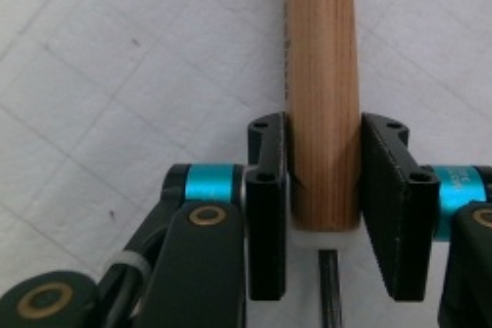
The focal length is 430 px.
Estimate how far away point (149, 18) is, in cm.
11.9
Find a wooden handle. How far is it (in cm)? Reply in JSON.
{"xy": [321, 67], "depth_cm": 8.8}
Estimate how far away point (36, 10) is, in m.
0.116
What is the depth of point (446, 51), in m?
0.127
